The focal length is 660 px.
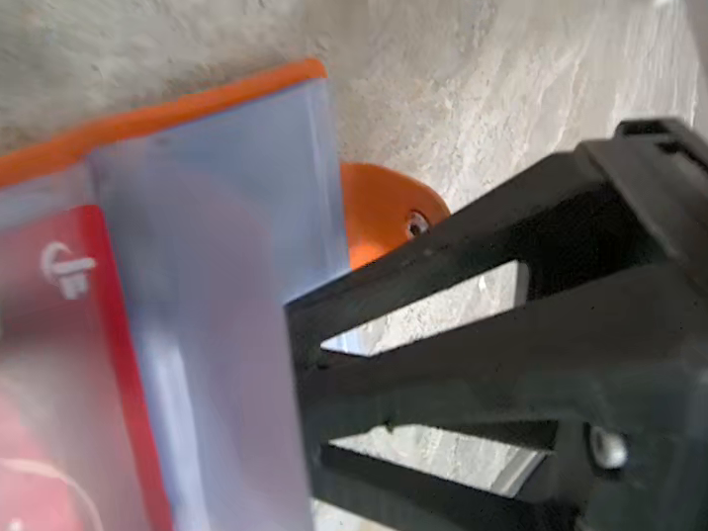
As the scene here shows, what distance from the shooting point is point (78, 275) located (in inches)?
5.20

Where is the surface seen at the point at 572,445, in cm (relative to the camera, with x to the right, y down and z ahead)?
(3.8, 3.0, 12.0)

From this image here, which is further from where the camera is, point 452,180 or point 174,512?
point 452,180

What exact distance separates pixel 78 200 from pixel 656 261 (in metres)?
0.11

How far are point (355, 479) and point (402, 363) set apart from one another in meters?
0.03

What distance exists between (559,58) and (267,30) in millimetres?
205

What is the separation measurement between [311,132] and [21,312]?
0.09 meters

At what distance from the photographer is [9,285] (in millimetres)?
122

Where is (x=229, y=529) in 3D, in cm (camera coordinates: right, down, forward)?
(-2.8, 5.4, 14.7)

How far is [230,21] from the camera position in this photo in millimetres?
157

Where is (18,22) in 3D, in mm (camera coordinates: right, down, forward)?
(-62, -42, 118)

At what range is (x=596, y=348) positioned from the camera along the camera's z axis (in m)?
0.10

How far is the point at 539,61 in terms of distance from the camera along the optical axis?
1.013 feet

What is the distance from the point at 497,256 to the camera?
136 mm

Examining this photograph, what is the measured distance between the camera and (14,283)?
122 millimetres

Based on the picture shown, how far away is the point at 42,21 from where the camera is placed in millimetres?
121

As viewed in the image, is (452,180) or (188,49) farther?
(452,180)

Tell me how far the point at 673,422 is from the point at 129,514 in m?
0.12

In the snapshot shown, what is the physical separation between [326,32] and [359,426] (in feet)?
0.37

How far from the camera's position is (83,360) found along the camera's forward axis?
0.448ft
